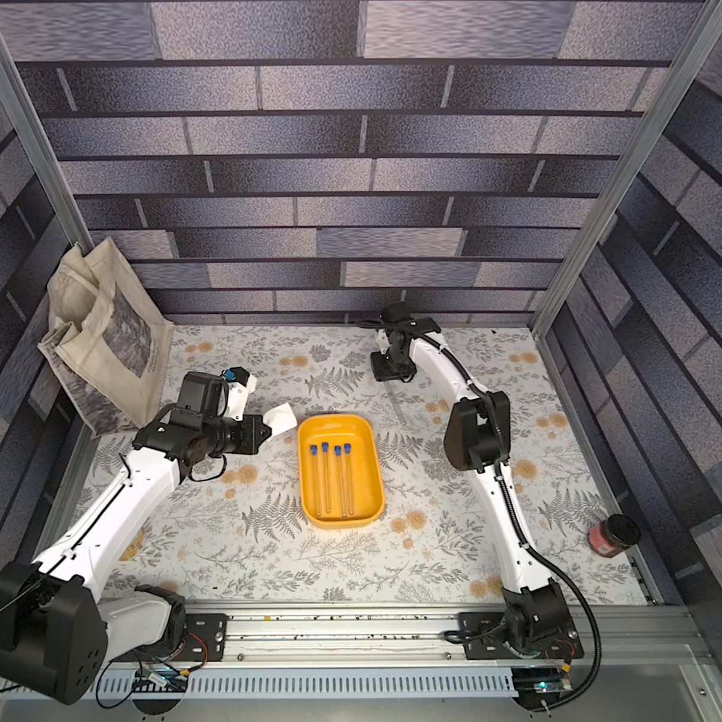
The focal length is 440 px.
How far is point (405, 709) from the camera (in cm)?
69.8
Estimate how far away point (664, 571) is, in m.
0.829
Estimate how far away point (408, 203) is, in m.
1.004
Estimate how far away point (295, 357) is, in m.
1.171
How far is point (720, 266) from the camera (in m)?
0.712
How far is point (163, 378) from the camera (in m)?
1.120
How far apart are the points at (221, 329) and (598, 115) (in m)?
0.981
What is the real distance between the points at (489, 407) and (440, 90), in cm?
60.4
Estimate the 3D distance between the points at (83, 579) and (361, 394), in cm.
76.9
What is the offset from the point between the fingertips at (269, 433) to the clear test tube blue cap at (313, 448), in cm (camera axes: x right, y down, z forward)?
8.5, 5.9, 16.5
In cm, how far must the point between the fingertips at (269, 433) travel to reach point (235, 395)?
11.8
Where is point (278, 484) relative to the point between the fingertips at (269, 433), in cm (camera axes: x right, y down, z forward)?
0.8, 12.7, 11.3
